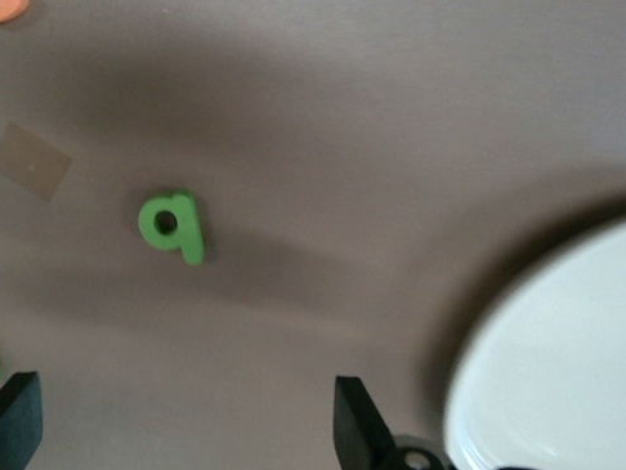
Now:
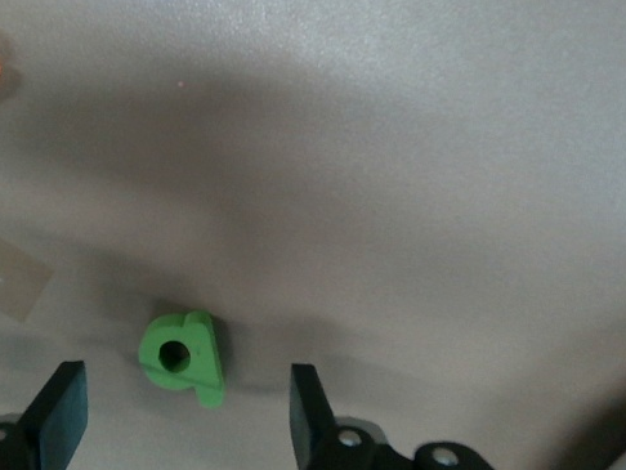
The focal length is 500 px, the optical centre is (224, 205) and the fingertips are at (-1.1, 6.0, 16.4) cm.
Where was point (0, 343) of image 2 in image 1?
[32, 218]
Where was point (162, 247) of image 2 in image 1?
[155, 139]
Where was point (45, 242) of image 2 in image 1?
[66, 136]
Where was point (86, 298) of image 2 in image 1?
[98, 180]
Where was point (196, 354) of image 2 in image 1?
[182, 221]
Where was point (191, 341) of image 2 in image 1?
[178, 211]
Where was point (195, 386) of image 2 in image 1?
[181, 247]
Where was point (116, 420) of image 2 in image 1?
[120, 276]
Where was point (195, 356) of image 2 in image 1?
[181, 222]
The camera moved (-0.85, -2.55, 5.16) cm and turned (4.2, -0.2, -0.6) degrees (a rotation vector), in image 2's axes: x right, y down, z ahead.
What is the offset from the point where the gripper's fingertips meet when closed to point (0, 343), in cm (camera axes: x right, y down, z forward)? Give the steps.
Same point in image 1: (32, 218)
Lens distortion: small
With the camera's turn undone = (32, 218) rotated by (-4.2, 0.2, 0.6) degrees = (33, 253)
Disparity in y = 253 - 343 = -90 px
Pixels from centre = 253 - 205 = 48 px
Depth = (focal length × move down - pixels from centre × move ahead) / disparity = (500 × (-2.55) - 48 × 5.16) / (-90) = (-1275 - 247.68) / (-90) = -1522.68 / (-90) = 16.9 cm
Right of the camera = (x - centre x) × depth / focal length = (0 - 224) × 16.9 / 500 = -7.6 cm
Down from the camera = (y - centre y) × depth / focal length = (343 - 205) × 16.9 / 500 = 4.7 cm
From the fingertips = (right, down, depth) - fingertips = (-7.6, 4.7, 16.9) - (-1.1, 6.0, 16.4) = (-6.5, -1.3, 0.5) cm
Between the fingers? no
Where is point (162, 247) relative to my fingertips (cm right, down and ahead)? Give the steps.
Same point in image 1: (155, 139)
Lens distortion: small
With the camera's turn undone = (155, 139) rotated by (-4.2, 0.2, 0.6) degrees = (158, 175)
Disparity in y = 175 - 247 = -72 px
Pixels from centre = 175 - 205 = -30 px
Depth = (focal length × move down - pixels from centre × move ahead) / disparity = (500 × (-2.55) - (-30) × 5.16) / (-72) = (-1275 - (-154.8)) / (-72) = -1120.2 / (-72) = 15.6 cm
Right of the camera = (x - centre x) × depth / focal length = (162 - 224) × 15.6 / 500 = -1.9 cm
Down from the camera = (y - centre y) × depth / focal length = (247 - 205) × 15.6 / 500 = 1.3 cm
From the fingertips = (right, down, depth) - fingertips = (-1.9, 1.3, 15.6) - (-1.1, 6.0, 16.4) = (-0.8, -4.7, -0.8) cm
Between the fingers? no
